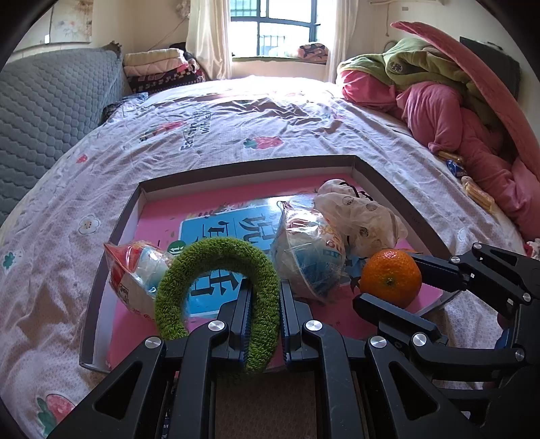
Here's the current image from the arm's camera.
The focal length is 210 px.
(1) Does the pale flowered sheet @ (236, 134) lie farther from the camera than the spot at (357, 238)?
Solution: Yes.
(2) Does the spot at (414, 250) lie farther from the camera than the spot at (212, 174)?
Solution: No.
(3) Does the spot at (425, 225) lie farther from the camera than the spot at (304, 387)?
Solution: Yes.
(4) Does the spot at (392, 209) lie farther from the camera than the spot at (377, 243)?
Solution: Yes.
